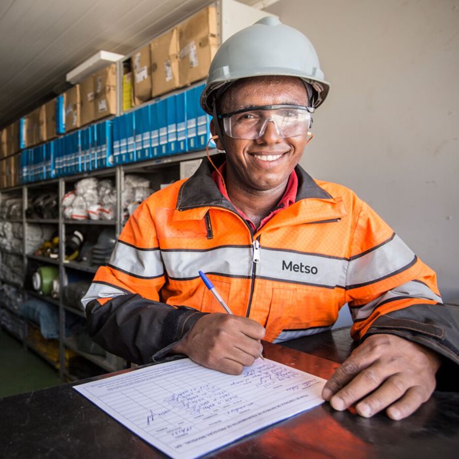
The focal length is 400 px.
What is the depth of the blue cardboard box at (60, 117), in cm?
384.0
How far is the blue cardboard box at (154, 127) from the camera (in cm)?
264.3
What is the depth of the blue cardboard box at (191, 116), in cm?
233.4
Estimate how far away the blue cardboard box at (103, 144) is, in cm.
317.8
